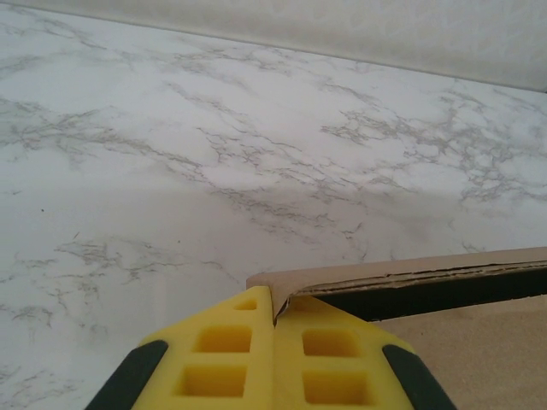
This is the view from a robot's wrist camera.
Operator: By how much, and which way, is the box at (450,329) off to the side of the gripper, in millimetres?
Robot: 64 right
